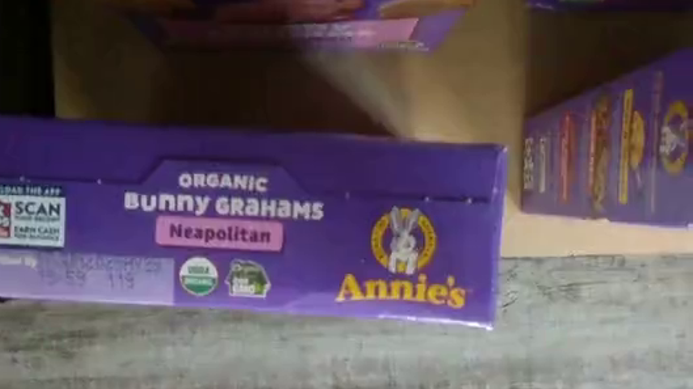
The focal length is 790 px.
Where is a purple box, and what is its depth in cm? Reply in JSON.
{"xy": [321, 225], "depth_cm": 19.2}
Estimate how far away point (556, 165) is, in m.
0.324
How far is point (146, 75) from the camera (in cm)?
40.1
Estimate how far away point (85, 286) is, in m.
0.198
